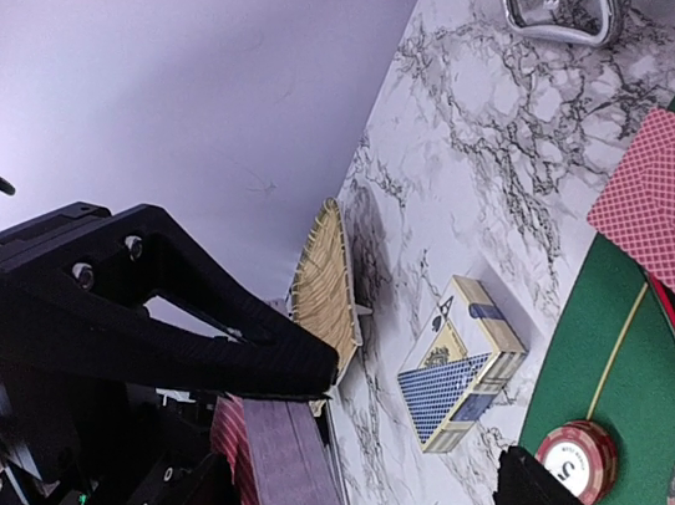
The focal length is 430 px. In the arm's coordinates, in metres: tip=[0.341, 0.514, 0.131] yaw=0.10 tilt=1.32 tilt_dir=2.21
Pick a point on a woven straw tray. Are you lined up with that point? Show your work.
Woven straw tray: at (324, 274)
Where the gripper would land if it went straight down: (628, 449)
Gap right in the image: about -0.292 m
Gap up in the image: about 0.218 m
Image right, in the arm's axes = (cos(yaw), sin(yaw)) = (cos(0.10), sin(0.10)) = (0.995, 0.100)
Image up, in the arm's axes = (-sin(yaw), cos(yaw)) = (-0.100, 0.995)
Move = gap right * image right + gap up * image up = -0.292 * (0.995, 0.100) + 0.218 * (-0.100, 0.995) = (-0.312, 0.188) m
Target = tip + move = (0.341, 0.514) + (-0.312, 0.188) = (0.029, 0.702) m
Length of the move = sqrt((-0.312)^2 + 0.188^2) = 0.364 m
Lined up (within 0.02 m)? 0.364 >= 0.02, so no
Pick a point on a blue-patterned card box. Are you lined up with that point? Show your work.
Blue-patterned card box: at (461, 362)
Where the gripper would land if it went straight down: (628, 449)
Gap right in the image: about -0.083 m
Gap up in the image: about 0.062 m
Image right, in the arm's axes = (cos(yaw), sin(yaw)) = (cos(0.10), sin(0.10)) = (0.995, 0.100)
Image up, in the arm's axes = (-sin(yaw), cos(yaw)) = (-0.100, 0.995)
Move = gap right * image right + gap up * image up = -0.083 * (0.995, 0.100) + 0.062 * (-0.100, 0.995) = (-0.089, 0.053) m
Target = tip + move = (0.341, 0.514) + (-0.089, 0.053) = (0.252, 0.567) m
Length of the move = sqrt((-0.089)^2 + 0.053^2) = 0.104 m
Lined up (within 0.02 m)? 0.104 >= 0.02, so no
